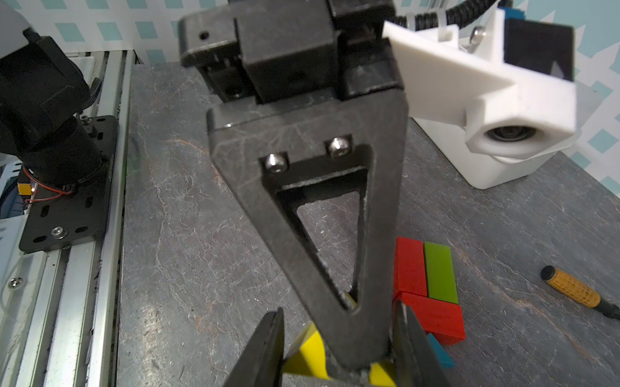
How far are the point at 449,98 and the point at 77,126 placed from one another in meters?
0.375

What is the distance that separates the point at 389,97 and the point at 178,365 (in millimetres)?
268

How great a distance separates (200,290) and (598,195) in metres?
0.612

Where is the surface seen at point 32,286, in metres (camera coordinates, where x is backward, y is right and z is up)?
(-0.266, -0.266, -0.084)

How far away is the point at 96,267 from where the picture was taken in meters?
0.290

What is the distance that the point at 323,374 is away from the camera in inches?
3.43

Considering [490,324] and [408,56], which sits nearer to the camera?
[408,56]

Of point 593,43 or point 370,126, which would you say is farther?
point 593,43

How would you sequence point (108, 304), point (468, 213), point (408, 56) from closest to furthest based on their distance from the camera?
point (408, 56), point (108, 304), point (468, 213)

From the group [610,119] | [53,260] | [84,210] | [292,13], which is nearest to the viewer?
[292,13]

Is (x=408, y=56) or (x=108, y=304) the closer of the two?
(x=408, y=56)

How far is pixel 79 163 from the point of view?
31.0 centimetres

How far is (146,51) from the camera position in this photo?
552mm

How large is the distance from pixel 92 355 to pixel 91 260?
0.092 metres

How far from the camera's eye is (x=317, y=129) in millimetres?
84

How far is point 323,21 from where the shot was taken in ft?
0.239

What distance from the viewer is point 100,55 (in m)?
0.519

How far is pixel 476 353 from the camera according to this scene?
0.253 meters

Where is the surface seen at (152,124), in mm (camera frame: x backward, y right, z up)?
(-414, -244, 101)

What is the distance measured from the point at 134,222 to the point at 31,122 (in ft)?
0.403

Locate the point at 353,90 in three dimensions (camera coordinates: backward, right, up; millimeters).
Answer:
(-83, 15, 32)

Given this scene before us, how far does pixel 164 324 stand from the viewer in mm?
253

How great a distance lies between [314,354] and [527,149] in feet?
0.399
